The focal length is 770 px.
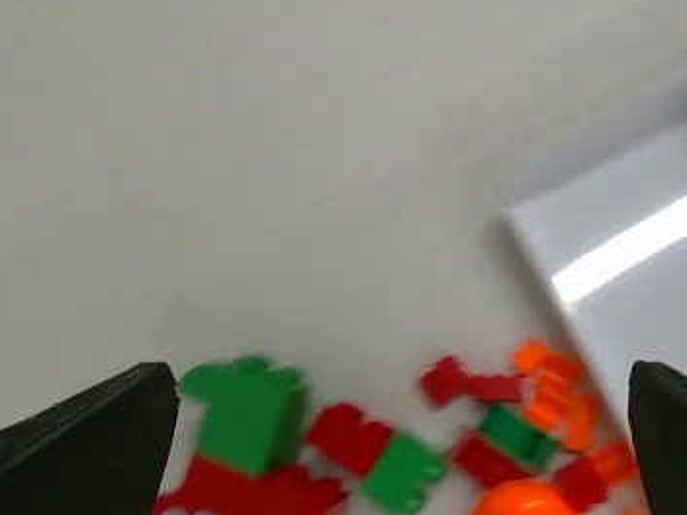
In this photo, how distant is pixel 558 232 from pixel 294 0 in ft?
0.626

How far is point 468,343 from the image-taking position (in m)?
0.348

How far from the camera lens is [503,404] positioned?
0.331 m

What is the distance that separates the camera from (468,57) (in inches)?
15.18

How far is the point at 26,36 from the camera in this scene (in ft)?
1.498

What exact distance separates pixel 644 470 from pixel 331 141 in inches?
11.16

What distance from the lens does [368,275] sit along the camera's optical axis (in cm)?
36.9

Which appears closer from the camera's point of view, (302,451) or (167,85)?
(302,451)

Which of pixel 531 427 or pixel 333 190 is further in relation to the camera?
pixel 333 190

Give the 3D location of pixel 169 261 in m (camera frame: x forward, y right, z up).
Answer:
(0.398, -0.087, -0.002)

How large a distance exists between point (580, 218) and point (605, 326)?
0.168ft

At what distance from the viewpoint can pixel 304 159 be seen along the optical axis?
1.293 feet

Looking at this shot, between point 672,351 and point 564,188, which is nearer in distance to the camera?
point 672,351

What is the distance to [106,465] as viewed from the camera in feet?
0.406

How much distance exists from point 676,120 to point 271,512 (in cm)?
24.6

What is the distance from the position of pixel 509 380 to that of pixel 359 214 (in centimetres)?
11.2

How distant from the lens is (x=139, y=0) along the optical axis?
44.4cm

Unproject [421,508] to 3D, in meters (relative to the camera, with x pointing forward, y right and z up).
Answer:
(0.315, 0.033, -0.105)

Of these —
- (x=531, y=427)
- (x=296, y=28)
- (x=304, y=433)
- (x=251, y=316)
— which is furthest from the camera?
(x=296, y=28)

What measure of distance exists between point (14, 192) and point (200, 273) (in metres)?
0.120

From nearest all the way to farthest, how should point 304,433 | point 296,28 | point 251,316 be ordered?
point 304,433, point 251,316, point 296,28

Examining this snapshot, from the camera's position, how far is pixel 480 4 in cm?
39.1

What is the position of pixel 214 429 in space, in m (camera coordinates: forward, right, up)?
(0.318, -0.052, -0.071)
